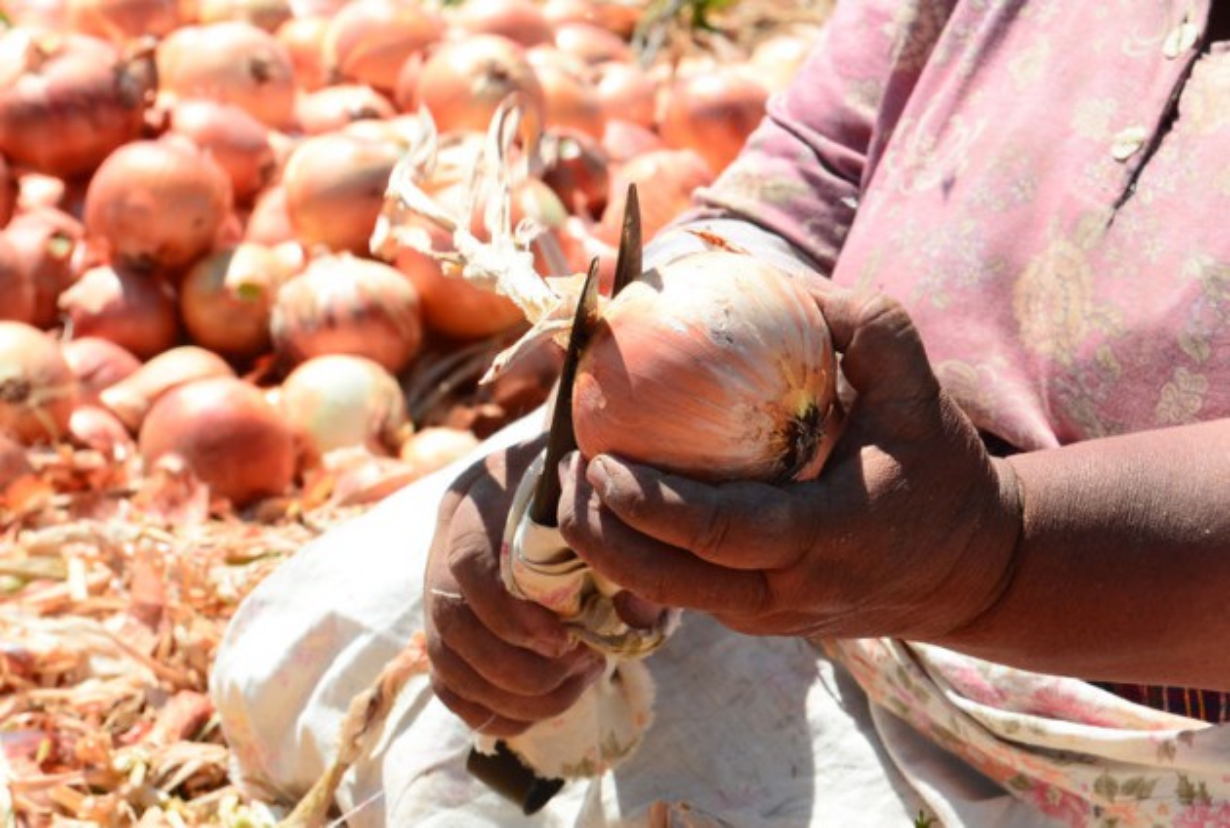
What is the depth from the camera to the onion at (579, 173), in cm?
267.6
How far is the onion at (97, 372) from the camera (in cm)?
236.1
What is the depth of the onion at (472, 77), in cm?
268.6
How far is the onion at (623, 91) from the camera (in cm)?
307.6
